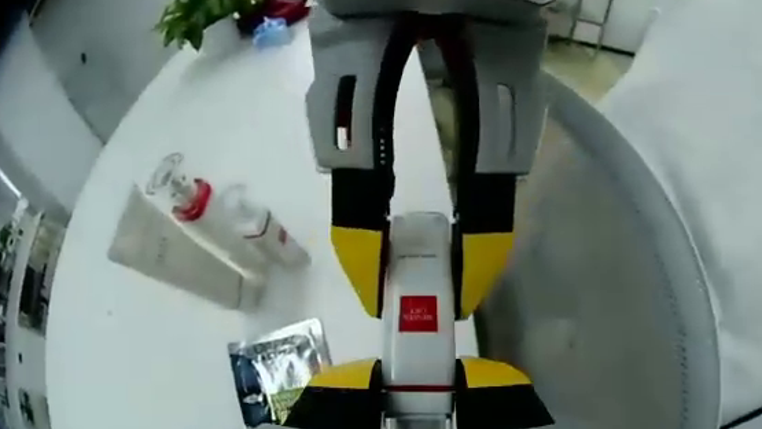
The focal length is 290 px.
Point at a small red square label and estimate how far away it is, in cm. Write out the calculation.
Position in the image: (418, 310)
Edges: (400, 314), (437, 314)
Span in pixels = 437 - 400 = 37 px
Actual span ≈ 1.5 cm
Depth = focal length × actual span / span in pixels = 290 × 1.5 / 37 = 11.8 cm
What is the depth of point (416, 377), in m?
0.10
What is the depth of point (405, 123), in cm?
39.0
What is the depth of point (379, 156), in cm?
9.9
